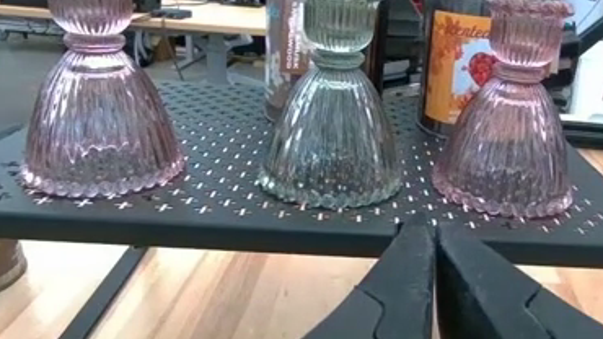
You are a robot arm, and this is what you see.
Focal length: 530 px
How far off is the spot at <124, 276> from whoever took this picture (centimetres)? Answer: 41.5 cm
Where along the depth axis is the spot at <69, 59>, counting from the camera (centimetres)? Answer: 23.9 cm
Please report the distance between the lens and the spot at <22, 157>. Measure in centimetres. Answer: 26.2 cm
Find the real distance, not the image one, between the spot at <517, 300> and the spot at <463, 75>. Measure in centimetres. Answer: 25.7 cm
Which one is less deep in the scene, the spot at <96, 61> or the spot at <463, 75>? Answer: the spot at <96, 61>
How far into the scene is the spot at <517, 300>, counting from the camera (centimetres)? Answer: 6.7 cm
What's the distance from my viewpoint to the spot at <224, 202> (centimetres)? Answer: 22.9 cm
